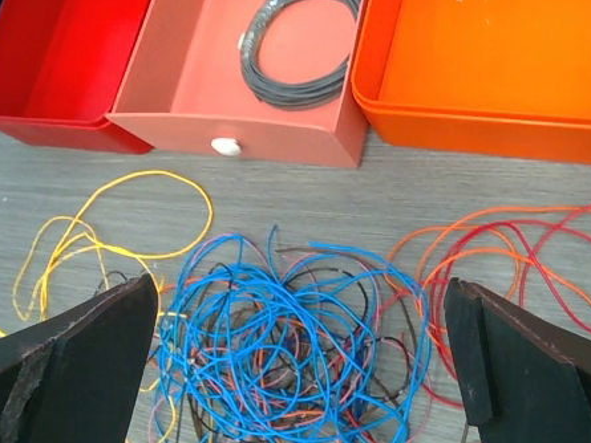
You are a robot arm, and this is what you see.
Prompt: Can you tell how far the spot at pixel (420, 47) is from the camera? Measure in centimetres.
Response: 37 cm

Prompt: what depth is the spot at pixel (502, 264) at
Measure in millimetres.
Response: 311 mm

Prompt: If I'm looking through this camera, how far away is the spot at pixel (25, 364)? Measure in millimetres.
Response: 84 mm

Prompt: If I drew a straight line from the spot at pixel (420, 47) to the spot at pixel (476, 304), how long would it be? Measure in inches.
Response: 11 in

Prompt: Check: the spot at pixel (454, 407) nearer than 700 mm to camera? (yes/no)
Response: yes

